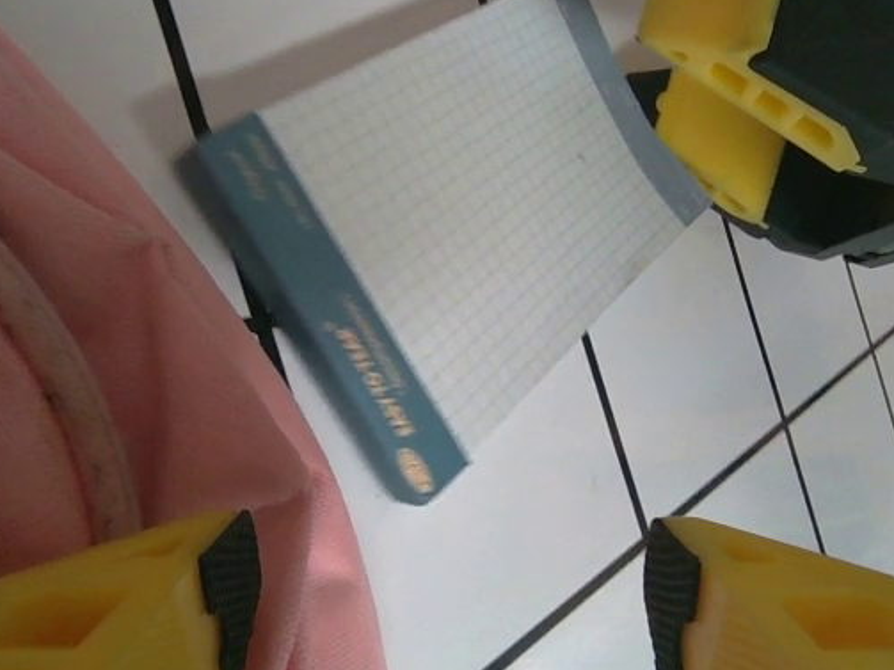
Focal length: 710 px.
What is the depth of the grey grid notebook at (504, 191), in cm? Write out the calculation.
Physical size ≈ 9.4 cm
Edge pixels: (404, 47), (594, 319)
Size in pixels = √((594 − 404)² + (319 − 47)²) = 332 px
Distance from the camera = focal length × physical size / size in pixels = 710 × 9.4 / 332 = 20.1 cm
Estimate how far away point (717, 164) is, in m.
0.233
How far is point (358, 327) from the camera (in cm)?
15.9
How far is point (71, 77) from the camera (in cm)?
13.7
